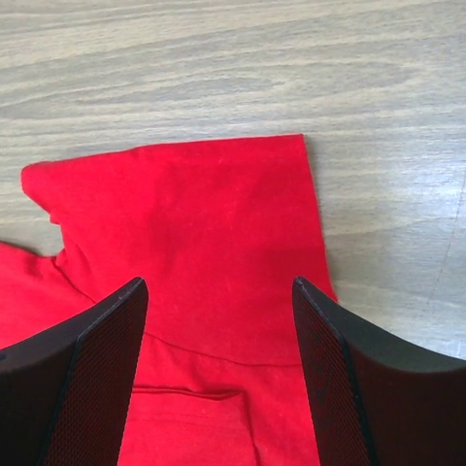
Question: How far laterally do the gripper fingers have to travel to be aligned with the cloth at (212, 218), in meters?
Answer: left: 0.005 m

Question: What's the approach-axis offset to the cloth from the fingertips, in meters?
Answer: 0.070 m

